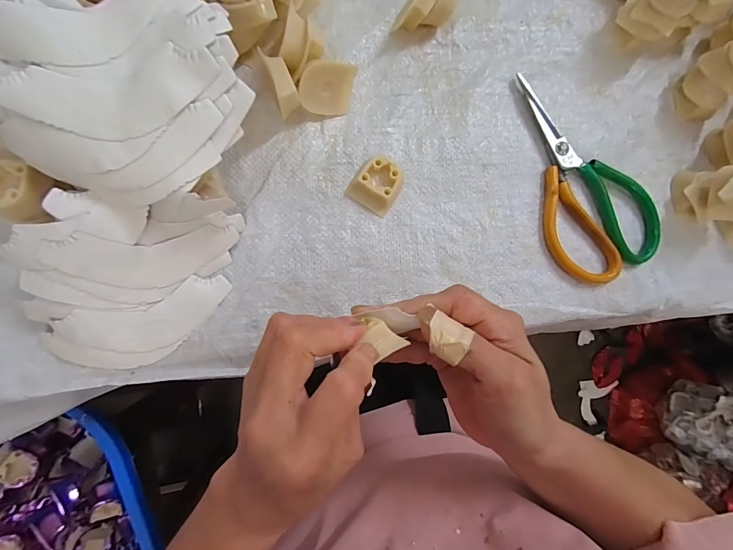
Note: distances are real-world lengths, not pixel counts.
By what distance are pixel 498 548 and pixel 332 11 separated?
0.424 meters

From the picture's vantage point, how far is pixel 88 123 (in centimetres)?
20.6

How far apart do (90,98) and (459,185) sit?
0.262 metres

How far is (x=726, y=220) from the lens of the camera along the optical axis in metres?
0.335

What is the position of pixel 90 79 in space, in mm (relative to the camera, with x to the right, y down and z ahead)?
(-154, -109, 203)

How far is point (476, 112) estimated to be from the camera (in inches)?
12.68

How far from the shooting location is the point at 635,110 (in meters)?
0.344

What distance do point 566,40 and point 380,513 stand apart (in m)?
0.433

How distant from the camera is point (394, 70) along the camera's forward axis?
1.046 feet

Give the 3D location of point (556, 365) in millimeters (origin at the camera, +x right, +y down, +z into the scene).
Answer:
(575, 272, 1100)

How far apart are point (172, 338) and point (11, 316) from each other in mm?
107

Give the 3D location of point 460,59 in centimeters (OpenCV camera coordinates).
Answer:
(8.5, -19.5, 32.9)

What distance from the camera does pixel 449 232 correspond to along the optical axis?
31.0 centimetres

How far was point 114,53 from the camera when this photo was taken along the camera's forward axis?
0.206 metres

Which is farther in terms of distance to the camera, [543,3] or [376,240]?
[543,3]

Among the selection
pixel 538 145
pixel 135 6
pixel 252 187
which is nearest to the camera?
pixel 135 6

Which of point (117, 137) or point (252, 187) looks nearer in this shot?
point (117, 137)

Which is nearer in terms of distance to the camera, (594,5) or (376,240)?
(376,240)

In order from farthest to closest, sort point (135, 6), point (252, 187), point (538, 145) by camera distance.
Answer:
point (538, 145) → point (252, 187) → point (135, 6)

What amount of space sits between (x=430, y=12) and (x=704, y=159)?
0.966ft

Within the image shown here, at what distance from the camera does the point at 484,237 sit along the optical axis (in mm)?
314

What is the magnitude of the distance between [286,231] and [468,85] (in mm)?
209

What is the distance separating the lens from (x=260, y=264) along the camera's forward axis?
0.929 feet
